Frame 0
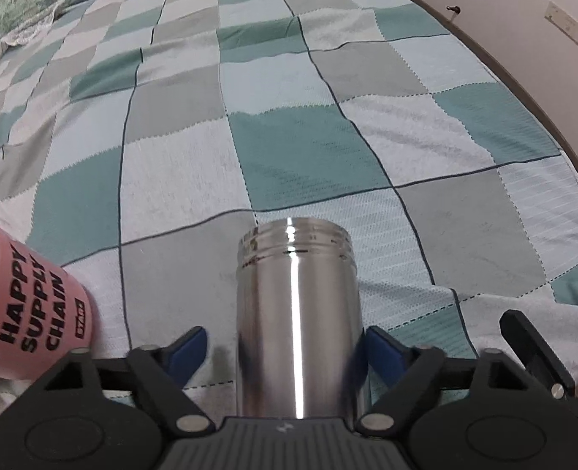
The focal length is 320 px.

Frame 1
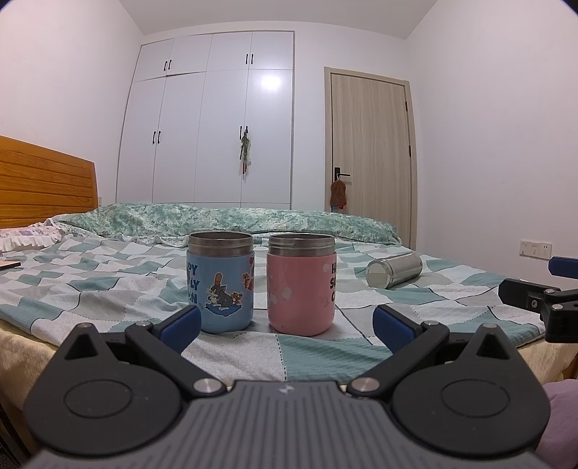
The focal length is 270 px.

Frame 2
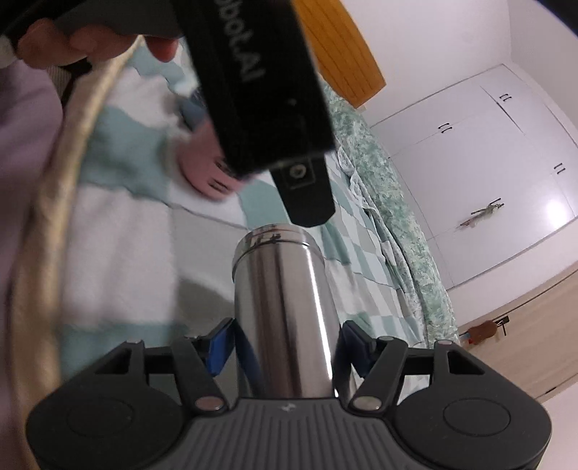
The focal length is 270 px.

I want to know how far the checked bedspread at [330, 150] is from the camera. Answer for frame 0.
roughly 226mm
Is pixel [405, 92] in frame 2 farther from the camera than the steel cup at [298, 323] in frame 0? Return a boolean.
true
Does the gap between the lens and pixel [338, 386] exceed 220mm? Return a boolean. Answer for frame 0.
false
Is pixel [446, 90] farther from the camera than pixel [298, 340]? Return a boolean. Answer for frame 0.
true
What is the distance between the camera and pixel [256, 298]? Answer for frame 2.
roughly 121mm
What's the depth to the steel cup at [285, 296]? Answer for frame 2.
roughly 118mm
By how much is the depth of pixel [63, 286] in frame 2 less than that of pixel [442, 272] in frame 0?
72mm
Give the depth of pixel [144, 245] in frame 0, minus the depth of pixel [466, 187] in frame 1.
-1432mm
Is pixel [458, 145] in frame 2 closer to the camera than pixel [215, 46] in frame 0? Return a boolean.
false
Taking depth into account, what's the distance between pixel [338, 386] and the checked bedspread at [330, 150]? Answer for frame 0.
roughly 168mm
